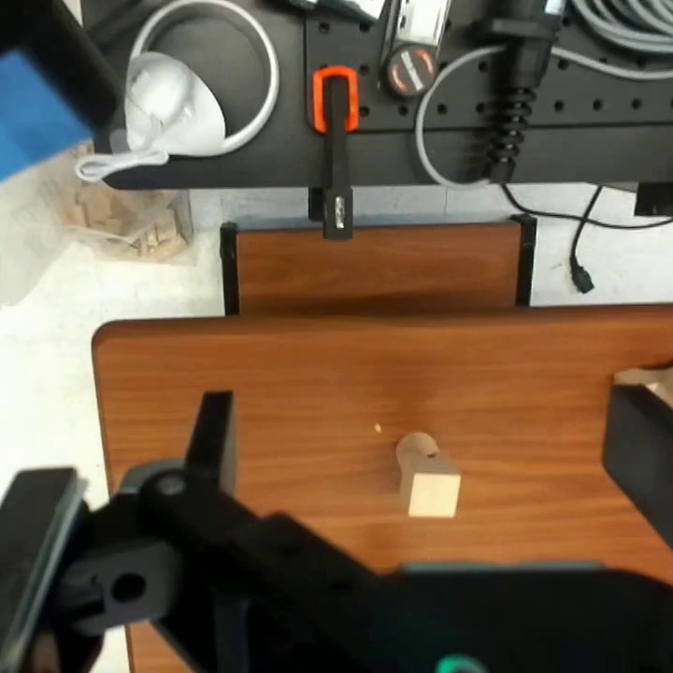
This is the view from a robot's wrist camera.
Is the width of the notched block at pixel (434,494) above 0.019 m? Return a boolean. True
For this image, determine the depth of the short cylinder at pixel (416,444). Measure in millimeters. ~477 mm
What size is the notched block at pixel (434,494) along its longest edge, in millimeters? ~60 mm
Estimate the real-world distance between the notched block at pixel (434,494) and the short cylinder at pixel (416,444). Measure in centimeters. ~4.2 cm
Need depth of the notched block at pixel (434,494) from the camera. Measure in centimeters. ~44.8 cm
